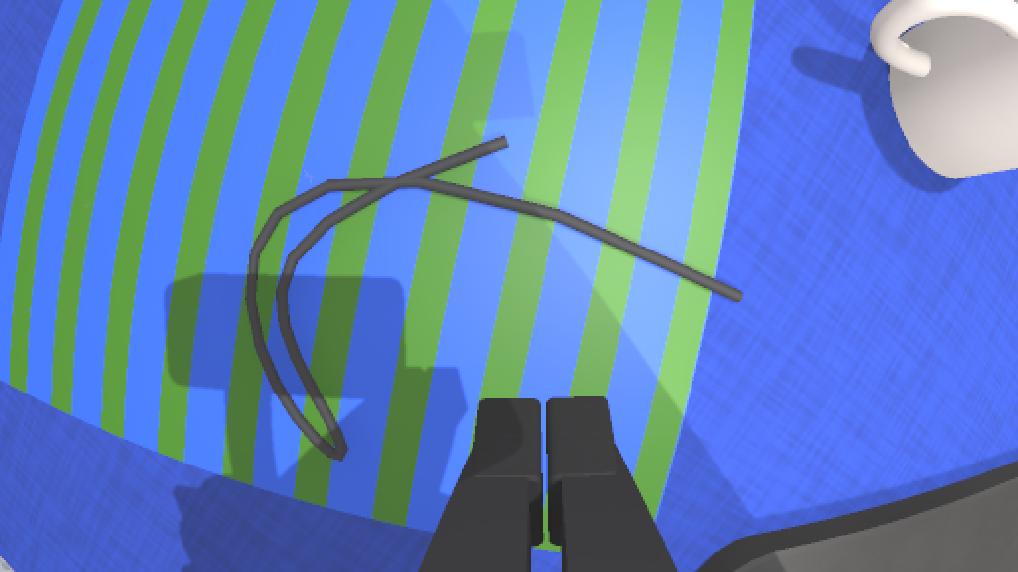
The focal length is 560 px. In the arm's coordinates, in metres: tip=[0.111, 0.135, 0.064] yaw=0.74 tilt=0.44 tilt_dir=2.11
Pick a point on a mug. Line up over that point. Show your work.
Mug: pixel (1017, 71)
Where the gripper would land: (516, 351)
Offset right in the image: about 0.148 m
Offset up in the image: about 0.082 m
Image right, in the arm's axes = (cos(yaw), sin(yaw)) = (cos(0.74), sin(0.74)) = (0.738, 0.674)
Image up, in the arm's axes = (-sin(yaw), cos(yaw)) = (-0.674, 0.738)
Move = offset right * image right + offset up * image up = 0.148 * (0.738, 0.674) + 0.082 * (-0.674, 0.738) = (0.054, 0.160) m
Goal = tip + move = (0.111, 0.135) + (0.054, 0.160) = (0.165, 0.295) m
Distance to move = sqrt(0.054^2 + 0.160^2) = 0.169 m
Lined up to begin with (within 0.02 m)? 0.169 >= 0.02, so no
